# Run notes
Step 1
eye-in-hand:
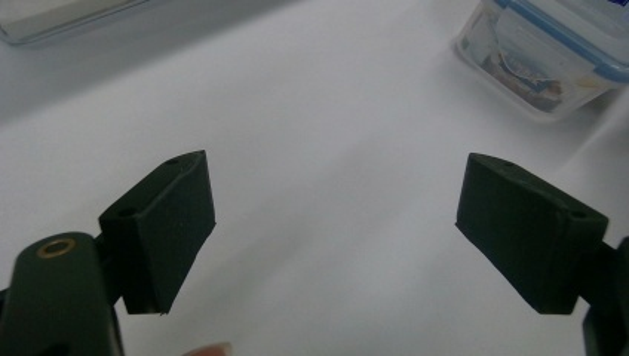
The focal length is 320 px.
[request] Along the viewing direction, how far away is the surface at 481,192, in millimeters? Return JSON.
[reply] {"result_mm": 94}
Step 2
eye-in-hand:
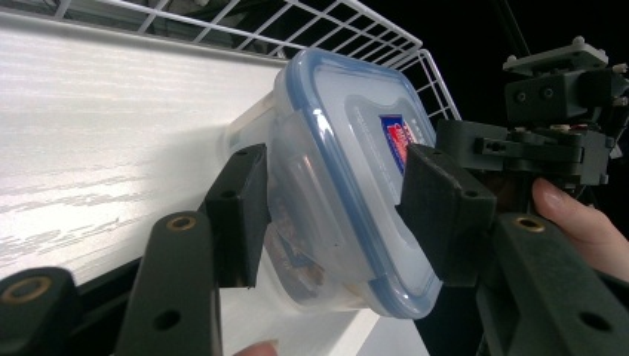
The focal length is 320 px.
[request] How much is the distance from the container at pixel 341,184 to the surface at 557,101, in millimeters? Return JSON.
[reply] {"result_mm": 173}
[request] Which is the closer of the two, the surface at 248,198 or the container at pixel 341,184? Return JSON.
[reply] {"result": "surface at 248,198"}
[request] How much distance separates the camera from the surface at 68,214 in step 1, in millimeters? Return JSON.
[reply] {"result_mm": 145}
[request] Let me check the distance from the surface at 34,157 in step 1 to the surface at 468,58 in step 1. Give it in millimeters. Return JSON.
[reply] {"result_mm": 254}
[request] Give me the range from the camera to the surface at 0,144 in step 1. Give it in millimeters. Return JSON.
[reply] {"result_mm": 154}
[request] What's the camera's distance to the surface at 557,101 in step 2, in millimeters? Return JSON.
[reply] {"result_mm": 211}
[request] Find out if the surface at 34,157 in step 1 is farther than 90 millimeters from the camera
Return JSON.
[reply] {"result": true}
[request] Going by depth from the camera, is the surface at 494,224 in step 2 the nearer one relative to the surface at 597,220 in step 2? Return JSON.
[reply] {"result": true}
